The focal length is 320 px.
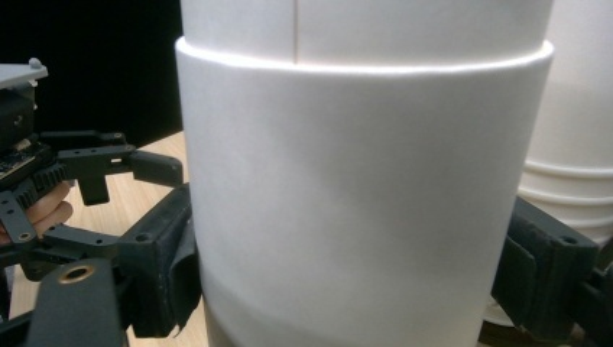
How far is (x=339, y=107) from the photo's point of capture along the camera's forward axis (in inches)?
1.60

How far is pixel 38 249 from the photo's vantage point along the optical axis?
16.1cm

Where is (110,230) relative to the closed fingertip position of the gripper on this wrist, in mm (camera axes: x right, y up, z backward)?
(-217, -54, -220)

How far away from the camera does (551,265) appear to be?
0.064 m

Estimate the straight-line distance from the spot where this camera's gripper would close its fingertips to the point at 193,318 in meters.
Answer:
0.190

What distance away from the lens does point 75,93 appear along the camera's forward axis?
656mm

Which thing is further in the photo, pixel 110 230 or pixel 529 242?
pixel 110 230

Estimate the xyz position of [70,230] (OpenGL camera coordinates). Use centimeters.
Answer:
(-12.5, -3.0, -16.5)

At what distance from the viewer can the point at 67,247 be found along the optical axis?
6.35 inches

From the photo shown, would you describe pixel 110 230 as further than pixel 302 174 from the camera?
Yes

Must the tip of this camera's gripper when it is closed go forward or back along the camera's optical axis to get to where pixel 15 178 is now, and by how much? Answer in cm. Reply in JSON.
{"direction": "forward", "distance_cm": 7.5}

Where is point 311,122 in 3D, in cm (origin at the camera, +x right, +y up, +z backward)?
(0.1, 0.7, -4.2)

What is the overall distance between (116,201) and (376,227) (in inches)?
15.91

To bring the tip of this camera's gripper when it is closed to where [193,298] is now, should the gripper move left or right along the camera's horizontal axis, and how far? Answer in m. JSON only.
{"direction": "left", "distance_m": 0.036}

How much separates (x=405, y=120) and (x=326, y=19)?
16mm

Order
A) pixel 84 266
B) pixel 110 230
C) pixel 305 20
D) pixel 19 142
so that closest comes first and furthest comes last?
pixel 305 20, pixel 84 266, pixel 19 142, pixel 110 230

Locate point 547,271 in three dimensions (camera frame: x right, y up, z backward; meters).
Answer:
(0.050, -0.020, -0.065)

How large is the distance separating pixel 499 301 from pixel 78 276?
0.311 feet

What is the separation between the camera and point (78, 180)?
0.231 metres

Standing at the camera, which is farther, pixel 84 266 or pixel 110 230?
pixel 110 230

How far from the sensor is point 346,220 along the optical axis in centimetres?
4.7

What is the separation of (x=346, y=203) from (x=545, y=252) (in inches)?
1.96

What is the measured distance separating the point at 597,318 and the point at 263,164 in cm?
7.0

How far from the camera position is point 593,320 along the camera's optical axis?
6.1 centimetres

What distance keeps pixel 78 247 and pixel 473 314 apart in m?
0.180

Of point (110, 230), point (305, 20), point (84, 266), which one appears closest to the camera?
point (305, 20)

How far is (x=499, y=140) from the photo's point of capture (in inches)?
1.81
